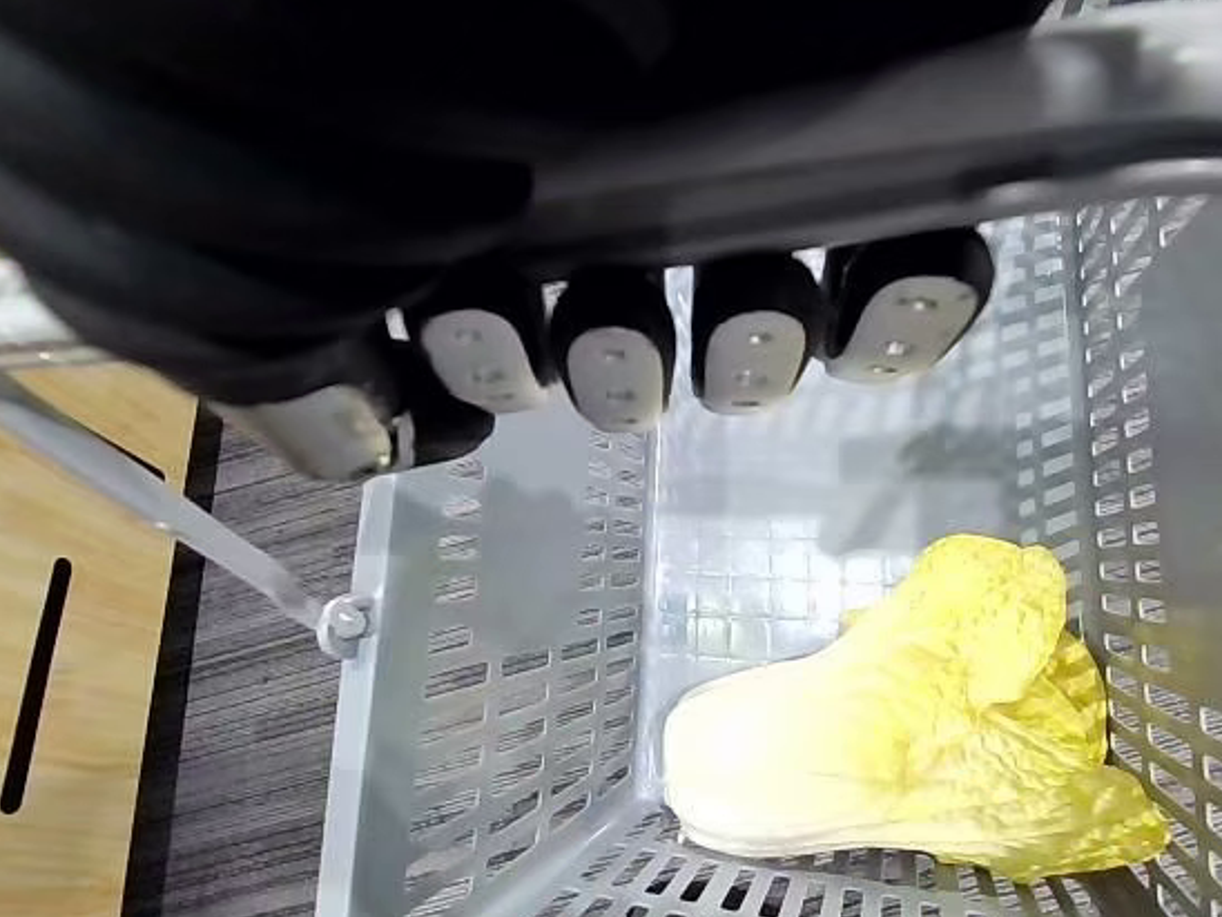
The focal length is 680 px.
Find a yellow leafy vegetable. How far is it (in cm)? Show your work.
Pixel: (944, 735)
Opposite edges: (697, 842), (1097, 677)
Size in the image = √((1097 − 697)² + (842 − 677)²) = 433 px
Actual size ≈ 16.9 cm
Depth = focal length × actual size / size in the image = 680 × 16.9 / 433 = 26.5 cm
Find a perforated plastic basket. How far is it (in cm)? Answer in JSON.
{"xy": [1131, 413], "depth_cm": 24.2}
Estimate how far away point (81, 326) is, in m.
0.067
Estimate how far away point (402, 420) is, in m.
0.091
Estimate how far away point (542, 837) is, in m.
0.267
